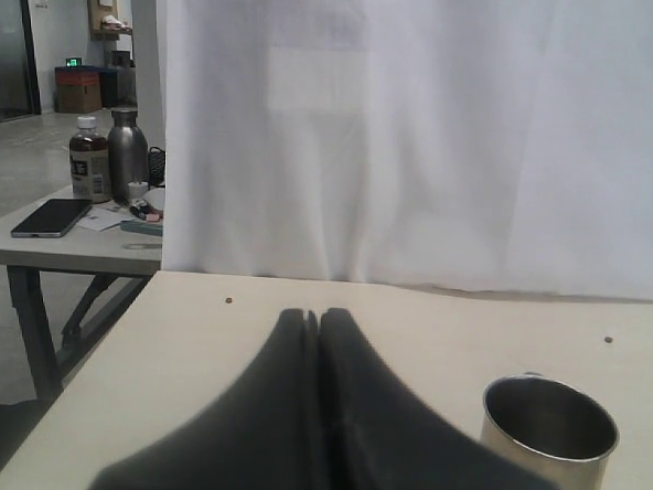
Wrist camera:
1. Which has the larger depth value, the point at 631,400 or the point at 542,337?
The point at 542,337.
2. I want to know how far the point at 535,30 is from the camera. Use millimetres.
About 598 millimetres.
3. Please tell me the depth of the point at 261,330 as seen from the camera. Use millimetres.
About 597 millimetres.
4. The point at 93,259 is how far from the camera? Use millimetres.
About 787 millimetres.
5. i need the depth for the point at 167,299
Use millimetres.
About 655 millimetres.
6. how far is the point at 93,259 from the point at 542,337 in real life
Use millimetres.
About 607 millimetres.
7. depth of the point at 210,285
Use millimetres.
About 698 millimetres.
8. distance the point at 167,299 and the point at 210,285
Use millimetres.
About 62 millimetres.
